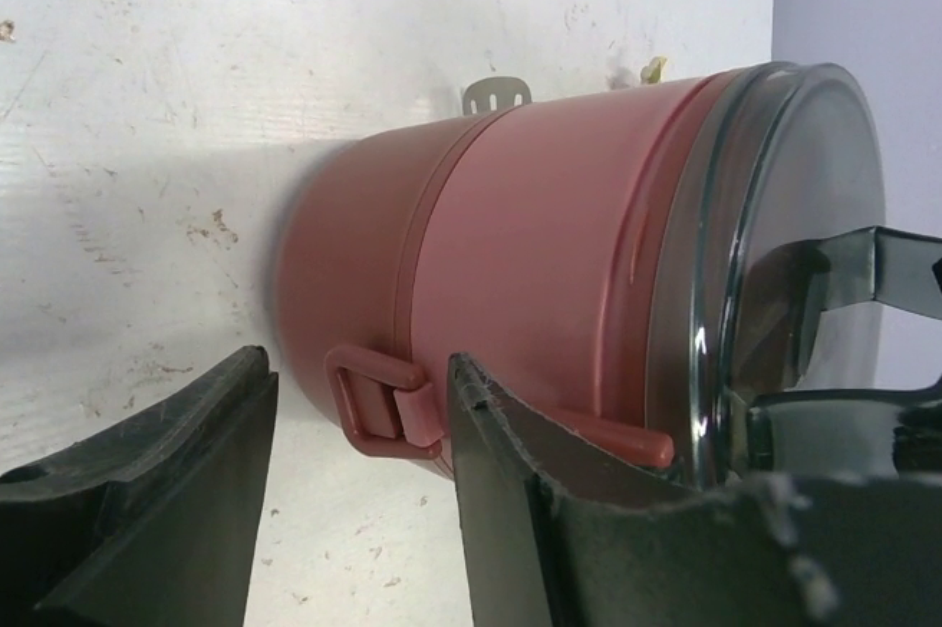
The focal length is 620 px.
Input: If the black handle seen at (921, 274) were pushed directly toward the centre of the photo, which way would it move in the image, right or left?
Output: left
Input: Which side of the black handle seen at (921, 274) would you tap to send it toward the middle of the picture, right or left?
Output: right
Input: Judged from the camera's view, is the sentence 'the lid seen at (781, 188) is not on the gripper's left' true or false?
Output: true
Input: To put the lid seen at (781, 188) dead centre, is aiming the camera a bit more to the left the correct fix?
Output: no
